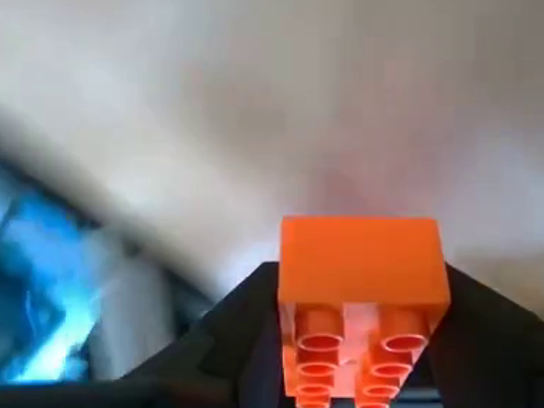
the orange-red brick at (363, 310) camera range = 8.5 cm
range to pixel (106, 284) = 17.1 cm
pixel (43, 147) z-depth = 16.1 cm
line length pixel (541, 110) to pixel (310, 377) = 7.6 cm
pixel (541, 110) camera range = 8.3 cm
